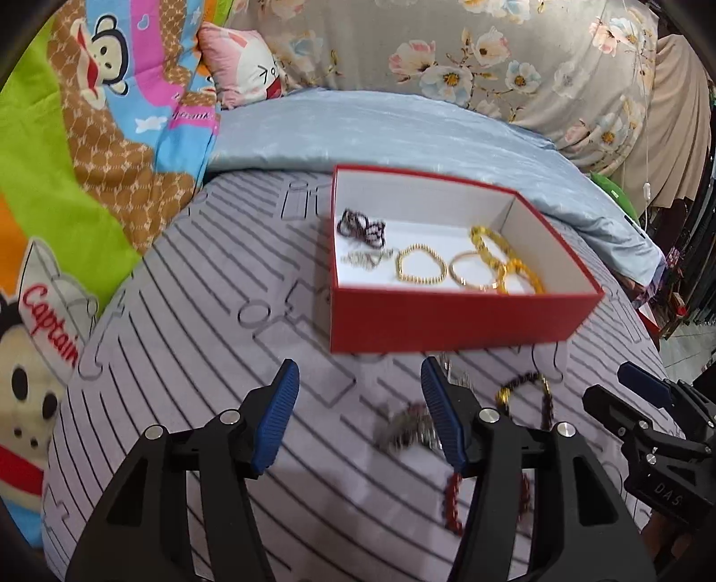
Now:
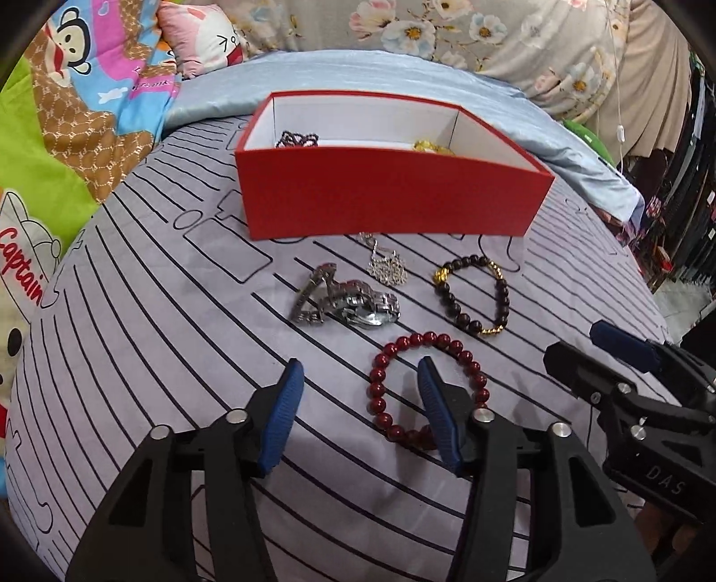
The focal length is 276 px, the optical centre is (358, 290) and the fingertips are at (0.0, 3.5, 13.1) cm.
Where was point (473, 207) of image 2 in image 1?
[530, 325]
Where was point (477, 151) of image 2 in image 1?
[531, 243]
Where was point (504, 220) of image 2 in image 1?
[554, 331]
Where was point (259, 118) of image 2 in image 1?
[334, 209]
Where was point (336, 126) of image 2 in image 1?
[398, 205]
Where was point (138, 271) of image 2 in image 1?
[205, 372]
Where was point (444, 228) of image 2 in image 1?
[504, 341]
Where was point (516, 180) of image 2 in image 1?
[572, 304]
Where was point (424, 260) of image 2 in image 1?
[489, 380]
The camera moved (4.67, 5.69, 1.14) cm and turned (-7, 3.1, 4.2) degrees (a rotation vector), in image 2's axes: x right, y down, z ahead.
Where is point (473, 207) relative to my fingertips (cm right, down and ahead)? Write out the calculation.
Same point in image 1: (530, 325)
Lens distortion: too large to triangulate
Depth ≈ 17.9 cm
Right of the camera ≈ 8.2 cm
Down from the camera ≈ -6.0 cm
From the fingertips = (right, down, depth) − fingertips = (8.2, -6.0, 17.9) − (0.0, 3.5, 13.1) = (8.2, -9.5, 4.8) cm
Would the fingertips close on that exact spot? no
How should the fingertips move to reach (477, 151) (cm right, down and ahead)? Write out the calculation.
Same point in image 1: (531, 243)
Lens distortion: too large to triangulate
Depth ≈ 26.0 cm
Right of the camera ≈ 13.3 cm
Down from the camera ≈ -15.5 cm
From the fingertips = (right, down, depth) − fingertips = (13.3, -15.5, 26.0) − (0.0, 3.5, 13.1) = (13.3, -19.0, 12.9) cm
Would the fingertips close on that exact spot? no
